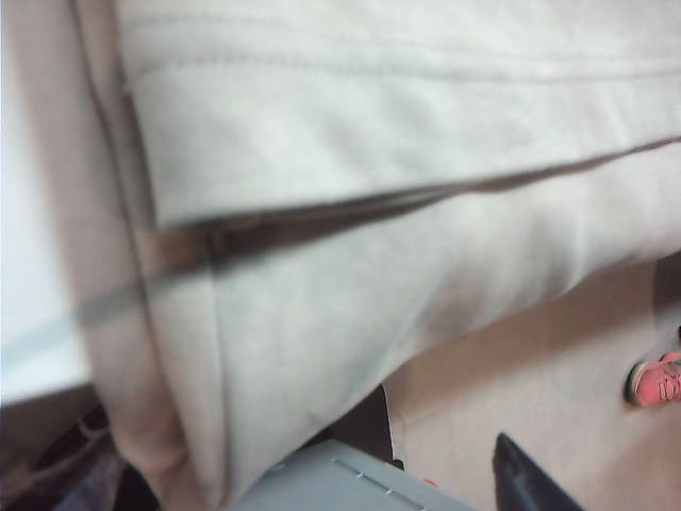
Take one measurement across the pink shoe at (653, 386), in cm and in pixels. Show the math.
True span ≈ 11.8 cm
Edges: (653, 361), (653, 404)
Span in the image = 404 - 361 = 43 px
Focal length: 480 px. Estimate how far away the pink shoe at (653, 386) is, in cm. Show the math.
Depth = focal length × true span / span in the image = 480 × 11.8 / 43 = 131.7 cm
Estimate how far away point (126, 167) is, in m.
0.073
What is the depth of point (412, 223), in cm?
9.8
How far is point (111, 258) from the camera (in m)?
0.081
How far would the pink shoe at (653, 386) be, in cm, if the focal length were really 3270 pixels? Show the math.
Depth = focal length × true span / span in the image = 3270 × 11.8 / 43 = 897.3 cm
